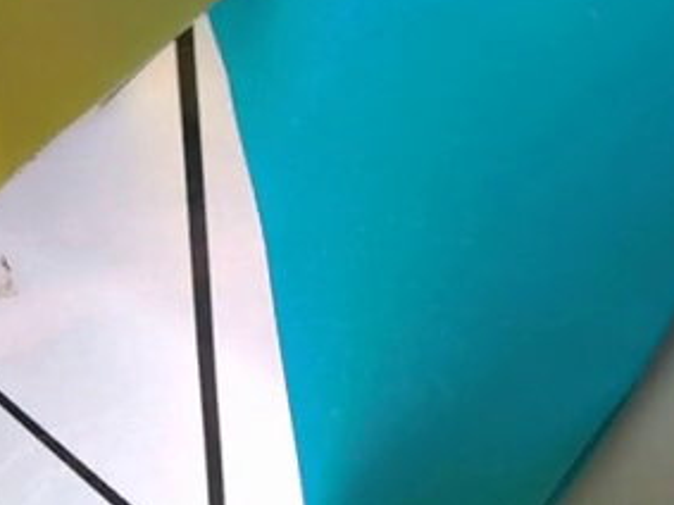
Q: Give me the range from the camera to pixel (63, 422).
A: It's 0.167 m away.
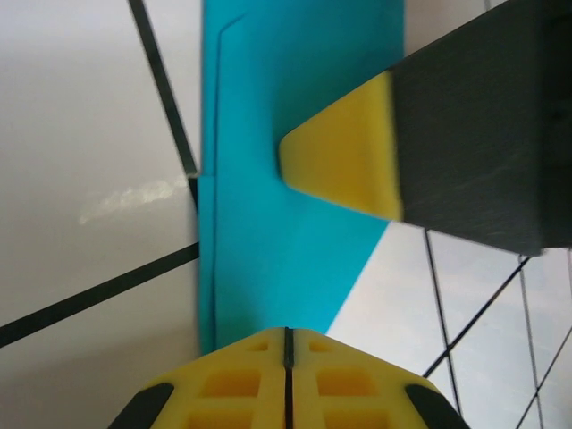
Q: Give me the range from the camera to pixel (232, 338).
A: It's 0.101 m away.
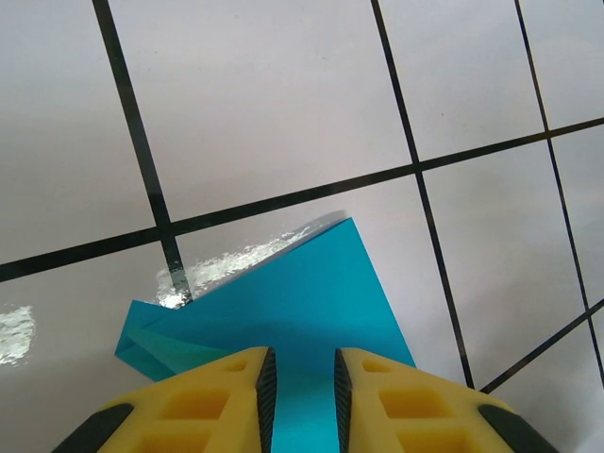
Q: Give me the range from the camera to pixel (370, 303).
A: It's 0.134 m away.
